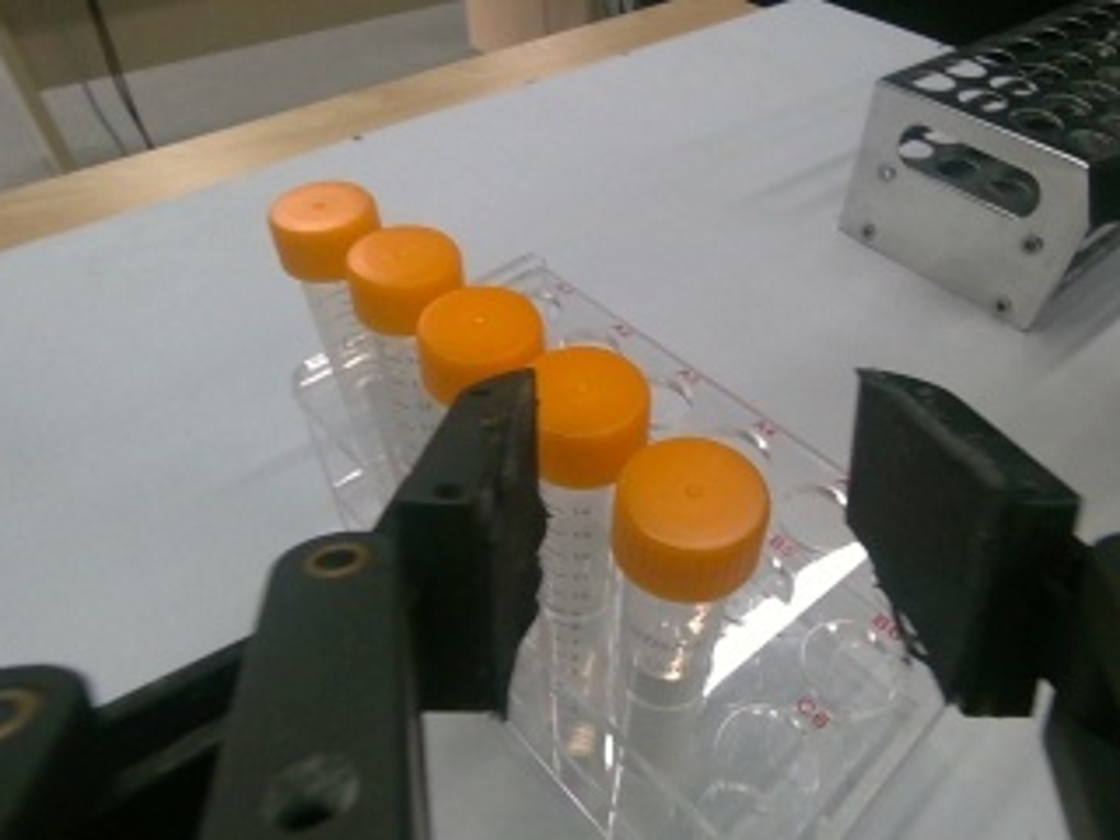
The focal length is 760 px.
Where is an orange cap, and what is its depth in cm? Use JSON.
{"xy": [687, 491], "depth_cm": 10.1}
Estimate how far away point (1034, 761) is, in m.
0.194
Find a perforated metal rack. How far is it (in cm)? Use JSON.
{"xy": [988, 201], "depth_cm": 30.6}
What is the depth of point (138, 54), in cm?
127.0
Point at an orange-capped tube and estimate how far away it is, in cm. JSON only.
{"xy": [481, 341], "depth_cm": 12.1}
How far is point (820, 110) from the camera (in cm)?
46.2
